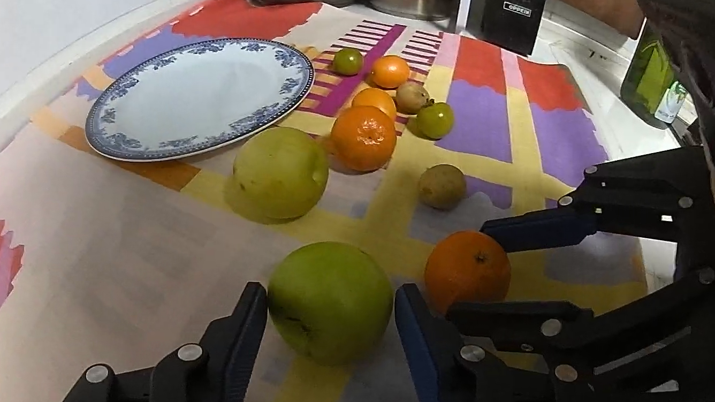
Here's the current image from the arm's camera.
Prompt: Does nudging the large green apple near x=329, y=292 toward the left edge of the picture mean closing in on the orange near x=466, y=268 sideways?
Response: no

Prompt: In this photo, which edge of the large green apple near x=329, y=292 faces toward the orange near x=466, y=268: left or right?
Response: right

